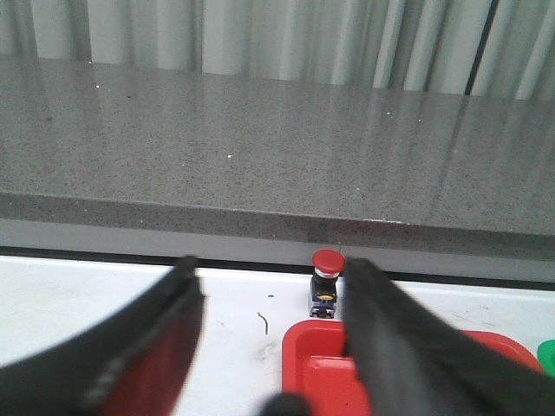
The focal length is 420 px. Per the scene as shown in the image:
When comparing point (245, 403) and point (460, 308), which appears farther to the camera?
point (460, 308)

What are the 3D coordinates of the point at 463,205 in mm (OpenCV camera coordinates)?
(254, 23, 587)

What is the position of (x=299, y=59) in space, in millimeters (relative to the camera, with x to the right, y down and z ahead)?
(55, -333, 1096)

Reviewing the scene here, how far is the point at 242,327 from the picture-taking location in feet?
1.61

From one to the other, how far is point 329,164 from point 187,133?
251mm

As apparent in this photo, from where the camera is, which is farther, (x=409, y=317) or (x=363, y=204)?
(x=363, y=204)

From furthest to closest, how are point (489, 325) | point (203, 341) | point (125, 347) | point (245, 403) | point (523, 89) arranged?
point (523, 89) → point (489, 325) → point (203, 341) → point (245, 403) → point (125, 347)

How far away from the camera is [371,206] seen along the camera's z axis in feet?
1.85

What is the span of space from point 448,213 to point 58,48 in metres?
1.01

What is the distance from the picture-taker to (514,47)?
1.08 meters

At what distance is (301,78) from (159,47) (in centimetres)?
36.9

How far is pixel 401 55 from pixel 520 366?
1.13 m

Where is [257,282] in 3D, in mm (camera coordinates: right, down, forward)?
(-27, 124, 559)

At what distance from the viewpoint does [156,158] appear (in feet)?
2.10

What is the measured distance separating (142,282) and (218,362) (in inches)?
6.20

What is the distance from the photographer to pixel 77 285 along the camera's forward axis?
528mm

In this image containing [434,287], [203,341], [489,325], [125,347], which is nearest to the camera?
[125,347]

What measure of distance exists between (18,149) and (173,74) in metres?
0.50

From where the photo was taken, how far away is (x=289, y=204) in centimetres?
55.4

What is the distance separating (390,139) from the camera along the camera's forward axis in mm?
787

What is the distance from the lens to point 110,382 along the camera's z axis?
0.06 meters

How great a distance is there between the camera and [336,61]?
3.563ft

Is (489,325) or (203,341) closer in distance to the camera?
(203,341)
